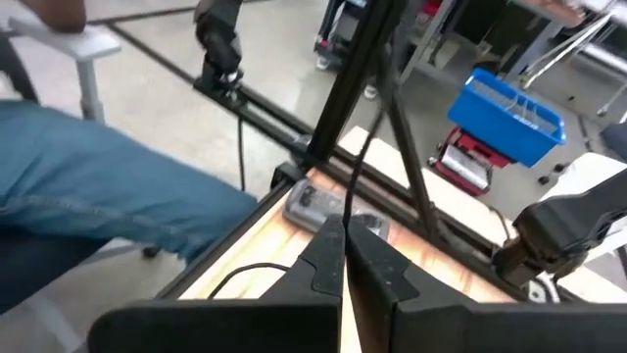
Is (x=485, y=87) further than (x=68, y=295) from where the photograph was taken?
Yes

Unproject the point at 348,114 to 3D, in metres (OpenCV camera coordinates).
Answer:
(0.050, -0.096, 0.477)

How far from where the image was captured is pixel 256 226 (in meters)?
0.44

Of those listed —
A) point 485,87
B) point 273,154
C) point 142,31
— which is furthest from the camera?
point 142,31

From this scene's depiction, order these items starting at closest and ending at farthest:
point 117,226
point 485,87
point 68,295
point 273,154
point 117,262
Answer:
point 117,226
point 68,295
point 117,262
point 273,154
point 485,87

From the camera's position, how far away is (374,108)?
226.7cm

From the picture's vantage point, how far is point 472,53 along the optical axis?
2.73 meters

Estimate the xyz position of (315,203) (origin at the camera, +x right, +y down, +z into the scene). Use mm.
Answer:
(1, 37, 464)

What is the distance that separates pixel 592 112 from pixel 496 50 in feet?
5.52

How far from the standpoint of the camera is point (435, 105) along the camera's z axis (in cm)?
263.1

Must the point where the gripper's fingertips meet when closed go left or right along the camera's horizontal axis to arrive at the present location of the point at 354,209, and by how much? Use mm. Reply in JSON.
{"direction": "right", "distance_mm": 49}

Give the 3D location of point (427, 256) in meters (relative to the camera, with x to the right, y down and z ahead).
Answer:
(0.178, 0.124, 0.500)

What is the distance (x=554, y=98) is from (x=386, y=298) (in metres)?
4.42

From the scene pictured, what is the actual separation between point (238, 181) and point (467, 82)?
1313 mm

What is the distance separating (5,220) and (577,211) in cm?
85.6

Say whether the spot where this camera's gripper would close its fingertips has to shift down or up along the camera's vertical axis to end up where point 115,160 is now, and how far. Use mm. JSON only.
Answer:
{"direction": "up", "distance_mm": 50}

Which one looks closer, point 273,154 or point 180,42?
point 273,154

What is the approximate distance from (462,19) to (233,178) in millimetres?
2569

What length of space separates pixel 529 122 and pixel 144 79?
2.06m

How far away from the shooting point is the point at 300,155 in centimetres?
54.9

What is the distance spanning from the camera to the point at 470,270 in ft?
1.66

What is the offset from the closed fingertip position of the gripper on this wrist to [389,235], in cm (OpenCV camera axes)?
(10.7, 7.3, 39.5)

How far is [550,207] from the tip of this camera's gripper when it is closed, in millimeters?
425

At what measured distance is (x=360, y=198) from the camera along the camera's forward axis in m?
0.53

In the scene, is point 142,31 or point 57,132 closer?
point 57,132

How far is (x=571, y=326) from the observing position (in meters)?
0.04

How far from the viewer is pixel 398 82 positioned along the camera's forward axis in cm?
42.1
